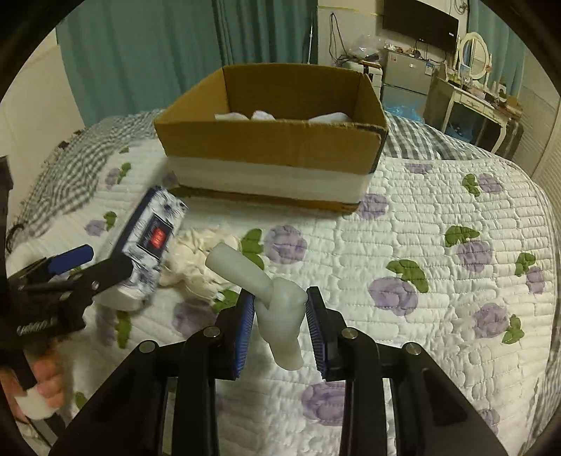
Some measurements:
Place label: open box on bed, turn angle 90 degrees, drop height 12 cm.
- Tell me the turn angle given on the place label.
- The turn angle is 90 degrees.
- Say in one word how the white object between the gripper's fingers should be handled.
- Gently
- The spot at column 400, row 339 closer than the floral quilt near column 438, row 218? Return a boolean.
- true
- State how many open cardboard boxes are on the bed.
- One box
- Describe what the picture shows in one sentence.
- A black gripper holds a white object over a bed with a white floral quilt, where an open cardboard box, a crumpled pale item and a package with a dark printed label also lie.
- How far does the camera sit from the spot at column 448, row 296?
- approx. 156 mm
